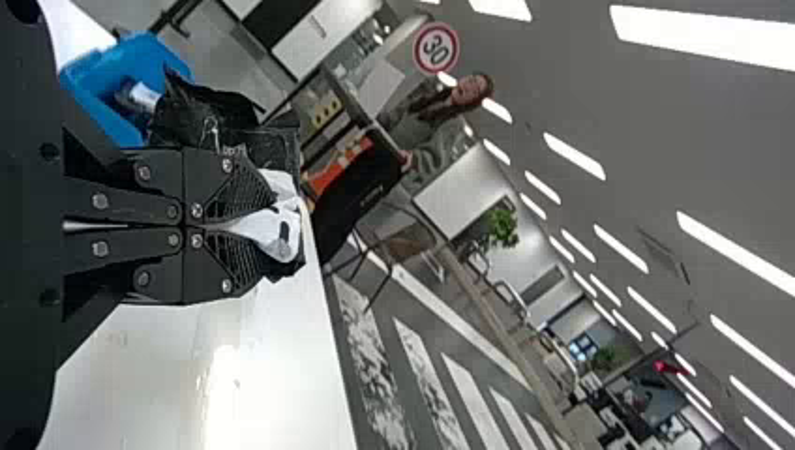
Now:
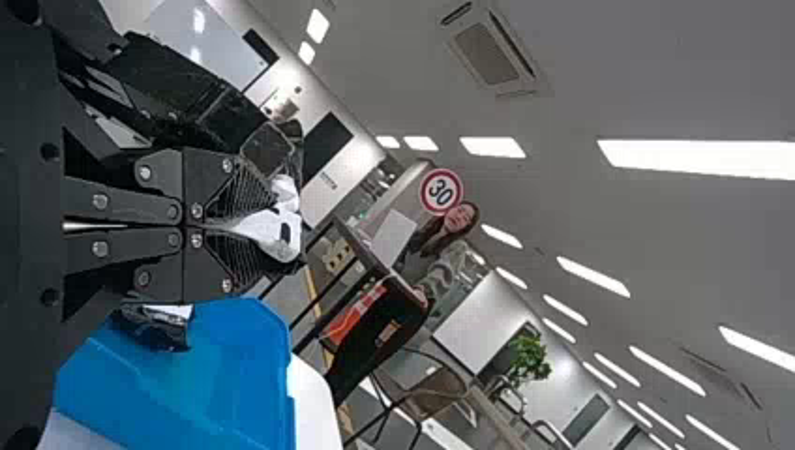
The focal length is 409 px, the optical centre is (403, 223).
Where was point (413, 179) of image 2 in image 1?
[409, 33]
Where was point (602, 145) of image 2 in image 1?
[613, 12]
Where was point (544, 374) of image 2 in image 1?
[512, 243]
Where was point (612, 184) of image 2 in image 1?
[614, 59]
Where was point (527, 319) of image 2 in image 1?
[505, 193]
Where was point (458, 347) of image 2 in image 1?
[436, 213]
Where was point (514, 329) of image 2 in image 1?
[492, 201]
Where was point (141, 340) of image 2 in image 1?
hidden
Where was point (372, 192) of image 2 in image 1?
[364, 46]
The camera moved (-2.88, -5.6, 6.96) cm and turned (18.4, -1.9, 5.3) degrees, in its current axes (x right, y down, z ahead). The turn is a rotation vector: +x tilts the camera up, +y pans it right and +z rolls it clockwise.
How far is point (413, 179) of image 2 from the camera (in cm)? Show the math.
Match in image 1: (409, 33)
Lens distortion: small
Corrected for the turn = (409, 33) rotated by (-18.4, 1.9, -5.3) degrees = (411, 176)
Shift in y = 176 - 179 = -3 px, too small to triangulate
Depth by eye: about 646.2 cm
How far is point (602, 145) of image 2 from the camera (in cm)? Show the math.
Match in image 1: (613, 12)
Lens distortion: small
Corrected for the turn = (613, 12) rotated by (-18.4, 1.9, -5.3) degrees = (594, 140)
Shift in x = 594 - 602 = -8 px, too small to triangulate
Depth by eye: about 306.9 cm
